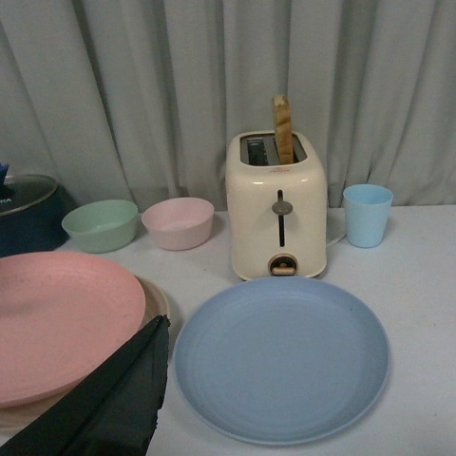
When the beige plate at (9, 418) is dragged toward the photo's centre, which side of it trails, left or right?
Left

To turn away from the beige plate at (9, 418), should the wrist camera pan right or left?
Right

